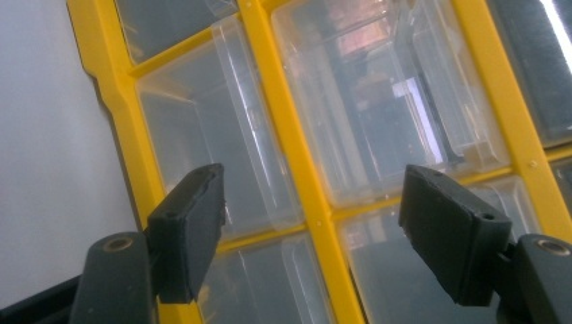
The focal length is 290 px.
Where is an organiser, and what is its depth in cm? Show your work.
Pixel: (203, 104)
Edges: (186, 54), (244, 234)
Apparent span = √((244 − 186)² + (234 − 54)²) = 189 px
Physical span ≈ 11.3 cm
Depth = focal length × physical span ÷ apparent span = 290 × 11.3 ÷ 189 = 17.3 cm
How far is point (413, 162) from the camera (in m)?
0.14
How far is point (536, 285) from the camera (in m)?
0.05
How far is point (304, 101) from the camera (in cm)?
16.0
